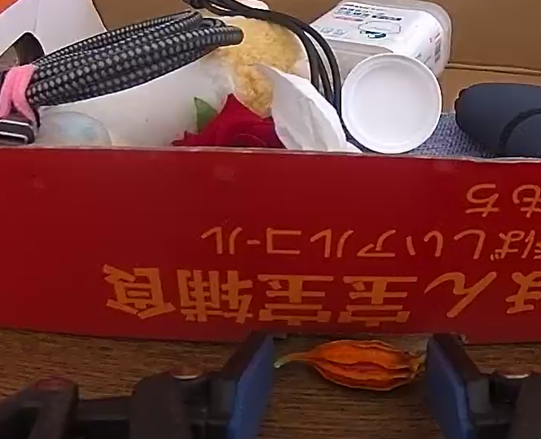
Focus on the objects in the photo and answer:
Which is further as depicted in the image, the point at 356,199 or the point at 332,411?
the point at 332,411

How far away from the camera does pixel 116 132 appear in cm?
21.3

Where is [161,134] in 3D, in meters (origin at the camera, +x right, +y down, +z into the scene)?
(-0.040, -0.030, 0.217)

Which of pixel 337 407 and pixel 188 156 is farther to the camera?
pixel 337 407

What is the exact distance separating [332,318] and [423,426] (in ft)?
0.130

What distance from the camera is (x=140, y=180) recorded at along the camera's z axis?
141 mm

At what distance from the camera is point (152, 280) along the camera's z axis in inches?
6.40

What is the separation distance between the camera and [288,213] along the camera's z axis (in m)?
0.145

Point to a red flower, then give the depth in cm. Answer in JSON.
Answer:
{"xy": [226, 130], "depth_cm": 21.4}

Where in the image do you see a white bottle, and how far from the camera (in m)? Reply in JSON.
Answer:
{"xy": [398, 59], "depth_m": 0.241}

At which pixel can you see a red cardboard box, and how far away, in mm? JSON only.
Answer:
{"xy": [30, 214], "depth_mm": 150}

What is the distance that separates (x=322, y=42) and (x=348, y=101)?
2.8 centimetres

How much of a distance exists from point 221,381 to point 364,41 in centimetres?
19.9

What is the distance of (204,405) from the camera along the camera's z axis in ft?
0.330

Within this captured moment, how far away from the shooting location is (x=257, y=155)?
5.30 inches

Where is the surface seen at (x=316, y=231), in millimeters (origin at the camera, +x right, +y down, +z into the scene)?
(11, 3, 148)

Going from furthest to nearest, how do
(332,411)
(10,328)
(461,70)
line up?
1. (461,70)
2. (10,328)
3. (332,411)

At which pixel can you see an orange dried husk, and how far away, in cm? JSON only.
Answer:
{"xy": [357, 364], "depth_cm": 16.4}

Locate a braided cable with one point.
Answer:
(112, 53)

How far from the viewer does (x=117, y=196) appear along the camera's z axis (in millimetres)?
144

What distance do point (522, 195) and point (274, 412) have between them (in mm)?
88

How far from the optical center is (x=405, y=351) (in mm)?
169
